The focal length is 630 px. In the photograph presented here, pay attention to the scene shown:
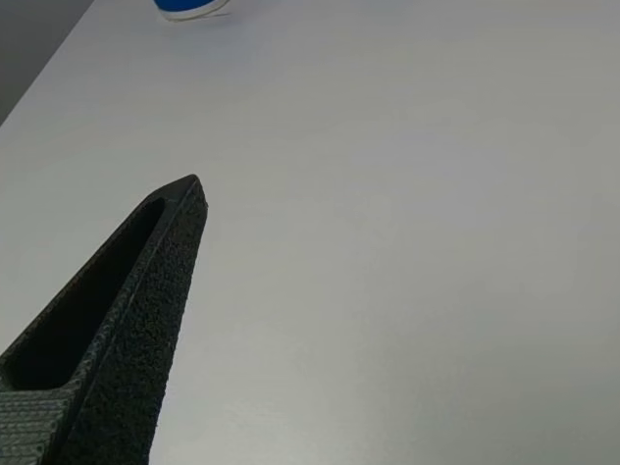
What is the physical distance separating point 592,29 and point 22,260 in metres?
0.359

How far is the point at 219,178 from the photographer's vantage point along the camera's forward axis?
1.185ft

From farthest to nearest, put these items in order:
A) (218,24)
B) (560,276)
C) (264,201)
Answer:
(218,24) → (264,201) → (560,276)

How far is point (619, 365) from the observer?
8.64 inches

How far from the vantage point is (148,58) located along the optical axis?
0.496 m

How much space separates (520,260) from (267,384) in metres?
0.117

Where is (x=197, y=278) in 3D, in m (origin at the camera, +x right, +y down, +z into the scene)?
(-0.051, 0.021, 0.308)

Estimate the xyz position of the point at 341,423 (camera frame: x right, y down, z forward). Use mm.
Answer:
(13, 70, 235)

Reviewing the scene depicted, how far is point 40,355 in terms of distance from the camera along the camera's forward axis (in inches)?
3.39

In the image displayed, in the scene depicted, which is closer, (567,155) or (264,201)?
(567,155)

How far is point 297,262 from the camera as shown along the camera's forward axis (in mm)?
299

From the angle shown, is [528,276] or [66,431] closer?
[66,431]

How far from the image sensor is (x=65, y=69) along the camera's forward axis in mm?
515

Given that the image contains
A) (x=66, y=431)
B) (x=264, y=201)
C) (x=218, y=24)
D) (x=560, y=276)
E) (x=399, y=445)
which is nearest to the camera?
(x=66, y=431)

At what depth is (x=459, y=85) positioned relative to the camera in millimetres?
370

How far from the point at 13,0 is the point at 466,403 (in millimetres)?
732

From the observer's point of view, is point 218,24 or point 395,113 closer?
point 395,113

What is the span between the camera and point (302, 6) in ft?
1.645

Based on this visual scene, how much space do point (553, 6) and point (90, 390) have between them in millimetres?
422

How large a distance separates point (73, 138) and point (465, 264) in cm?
28.0

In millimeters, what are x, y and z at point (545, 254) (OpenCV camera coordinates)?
(102, 10, 263)

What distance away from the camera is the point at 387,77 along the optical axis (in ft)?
1.298

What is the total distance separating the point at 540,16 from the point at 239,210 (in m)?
0.245
